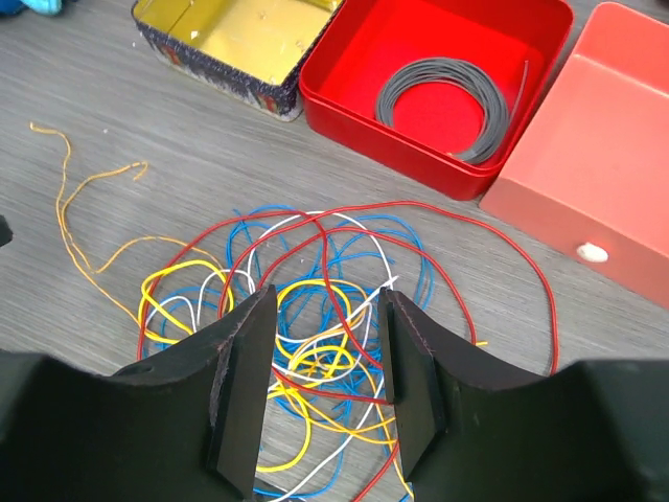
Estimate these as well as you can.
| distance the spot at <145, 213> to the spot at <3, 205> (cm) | 14.0 |
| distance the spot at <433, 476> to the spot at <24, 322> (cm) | 40.1 |
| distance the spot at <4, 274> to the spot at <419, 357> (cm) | 42.1 |
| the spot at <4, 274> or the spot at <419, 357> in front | spot at <419, 357> |
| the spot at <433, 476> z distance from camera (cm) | 7.8 |
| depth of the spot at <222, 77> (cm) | 37.2 |
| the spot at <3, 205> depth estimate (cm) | 38.2 |
